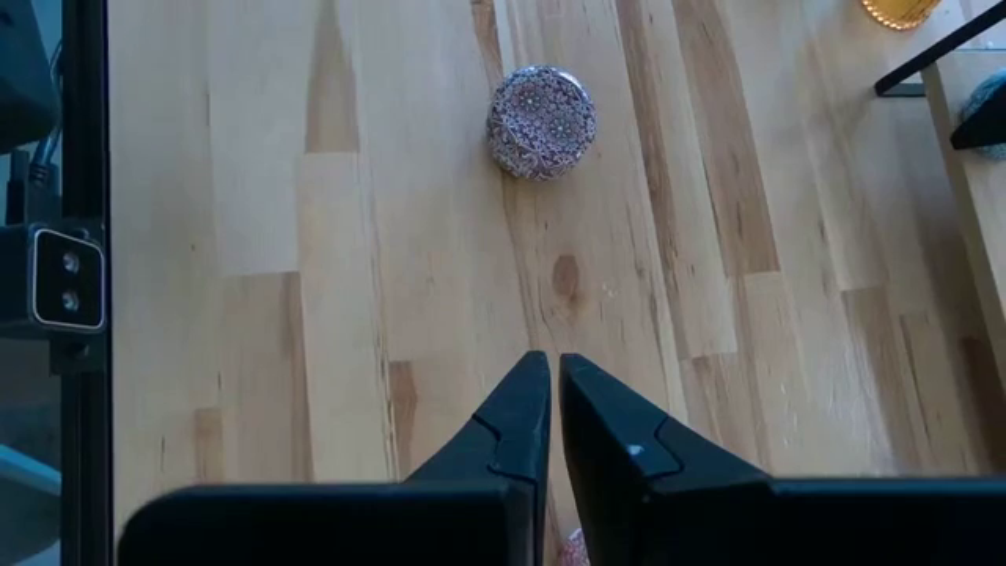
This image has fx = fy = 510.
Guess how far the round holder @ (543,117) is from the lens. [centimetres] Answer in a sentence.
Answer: The round holder @ (543,117) lies at roughly 29.0 centimetres from the camera.
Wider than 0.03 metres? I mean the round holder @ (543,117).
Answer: Yes.
